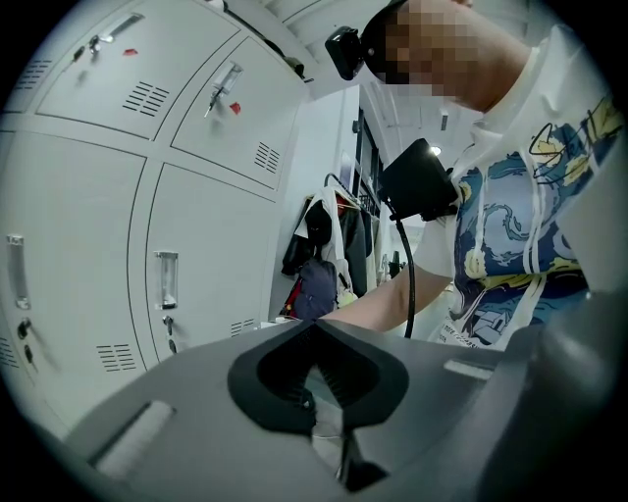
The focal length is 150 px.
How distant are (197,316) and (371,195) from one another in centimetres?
408.2

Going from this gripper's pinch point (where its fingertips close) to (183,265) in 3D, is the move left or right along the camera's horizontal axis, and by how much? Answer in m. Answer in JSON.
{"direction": "left", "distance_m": 0.246}

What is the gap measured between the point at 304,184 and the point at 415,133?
4.787 metres

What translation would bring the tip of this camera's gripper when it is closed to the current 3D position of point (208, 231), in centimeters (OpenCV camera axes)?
(-21.3, -8.5, 14.1)

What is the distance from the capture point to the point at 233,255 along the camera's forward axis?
299mm

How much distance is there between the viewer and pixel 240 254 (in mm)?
316

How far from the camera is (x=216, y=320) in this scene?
274 millimetres

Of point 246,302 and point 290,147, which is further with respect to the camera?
point 290,147

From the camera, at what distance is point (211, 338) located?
0.263 metres

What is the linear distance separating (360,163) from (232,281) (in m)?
3.238

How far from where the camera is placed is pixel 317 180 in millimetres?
1238

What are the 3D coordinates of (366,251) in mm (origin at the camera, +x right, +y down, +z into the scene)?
(432, 28, 1195)

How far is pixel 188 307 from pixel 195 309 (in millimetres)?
15

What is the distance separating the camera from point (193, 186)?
21.4 centimetres

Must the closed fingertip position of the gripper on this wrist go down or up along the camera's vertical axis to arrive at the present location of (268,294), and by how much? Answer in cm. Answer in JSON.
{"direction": "down", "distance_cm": 7.6}

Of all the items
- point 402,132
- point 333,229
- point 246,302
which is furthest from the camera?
point 402,132

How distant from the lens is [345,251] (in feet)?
3.654

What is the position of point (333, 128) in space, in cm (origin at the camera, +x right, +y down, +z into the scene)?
(20.3, -130.1, 135.5)

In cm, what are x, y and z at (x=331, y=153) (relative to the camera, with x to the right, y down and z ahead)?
(17.2, -97.8, 137.3)

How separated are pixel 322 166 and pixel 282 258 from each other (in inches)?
36.35

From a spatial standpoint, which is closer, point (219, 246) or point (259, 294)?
point (219, 246)

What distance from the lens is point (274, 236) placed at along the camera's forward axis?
388 millimetres

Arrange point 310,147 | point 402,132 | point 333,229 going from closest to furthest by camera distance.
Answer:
point 333,229 < point 310,147 < point 402,132

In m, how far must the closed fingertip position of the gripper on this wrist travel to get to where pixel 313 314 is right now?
0.670

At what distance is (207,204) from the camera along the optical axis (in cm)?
24.1

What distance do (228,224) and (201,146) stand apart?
164 mm

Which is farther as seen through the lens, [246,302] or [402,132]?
[402,132]
